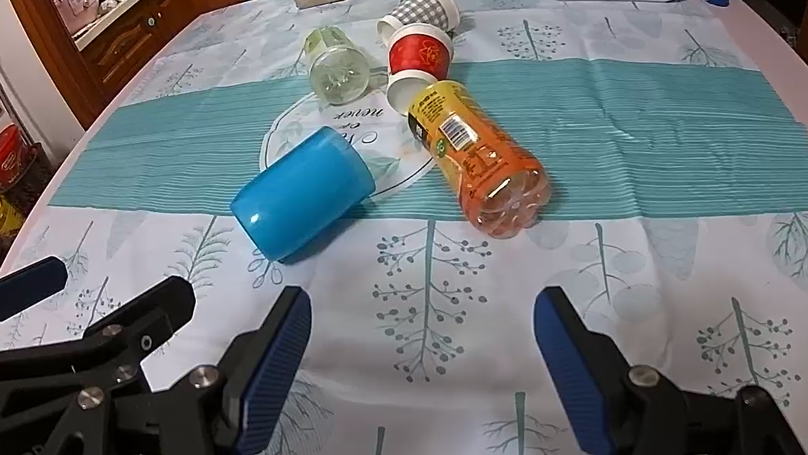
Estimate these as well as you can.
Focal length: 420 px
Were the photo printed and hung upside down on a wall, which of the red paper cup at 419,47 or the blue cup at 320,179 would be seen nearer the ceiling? the blue cup
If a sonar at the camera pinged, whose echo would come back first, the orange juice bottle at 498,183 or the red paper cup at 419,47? the orange juice bottle
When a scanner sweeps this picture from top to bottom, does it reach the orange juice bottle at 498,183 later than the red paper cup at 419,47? yes
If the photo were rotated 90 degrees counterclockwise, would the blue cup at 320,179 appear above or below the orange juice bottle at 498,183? below
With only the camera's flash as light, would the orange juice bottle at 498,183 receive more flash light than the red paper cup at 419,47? yes
